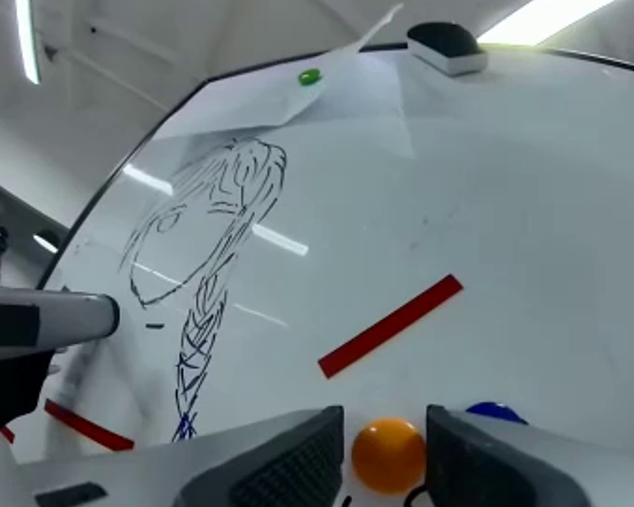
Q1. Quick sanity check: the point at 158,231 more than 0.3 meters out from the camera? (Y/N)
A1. N

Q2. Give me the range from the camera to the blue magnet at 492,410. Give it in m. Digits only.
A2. 0.084

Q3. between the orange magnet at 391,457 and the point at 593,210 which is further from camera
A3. point at 593,210

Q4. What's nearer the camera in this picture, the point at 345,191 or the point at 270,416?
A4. point at 270,416

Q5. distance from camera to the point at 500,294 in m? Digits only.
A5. 0.115

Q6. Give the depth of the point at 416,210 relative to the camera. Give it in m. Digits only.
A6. 0.161

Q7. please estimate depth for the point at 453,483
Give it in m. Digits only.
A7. 0.068

